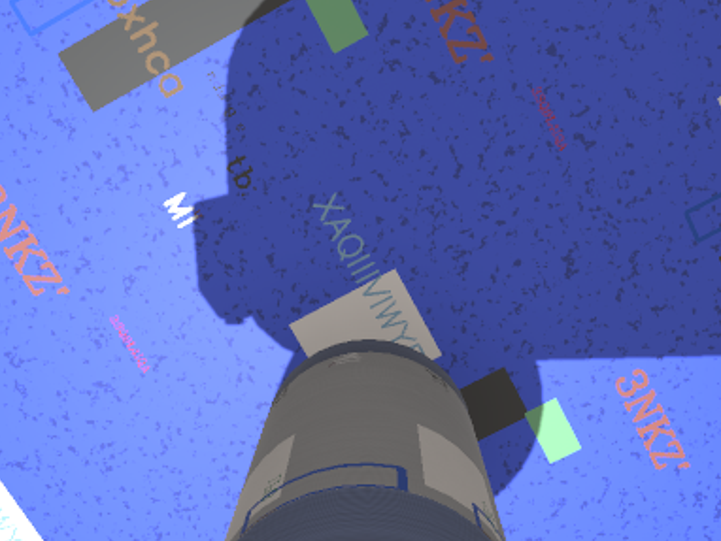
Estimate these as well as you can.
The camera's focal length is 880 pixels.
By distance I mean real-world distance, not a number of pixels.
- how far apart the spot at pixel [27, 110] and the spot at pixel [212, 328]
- 8.6 cm
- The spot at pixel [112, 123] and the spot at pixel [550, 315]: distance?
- 14.9 cm
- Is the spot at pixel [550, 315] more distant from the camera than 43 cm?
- no
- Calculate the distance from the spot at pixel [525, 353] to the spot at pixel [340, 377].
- 7.1 cm
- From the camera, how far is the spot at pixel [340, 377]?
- 24.8 cm
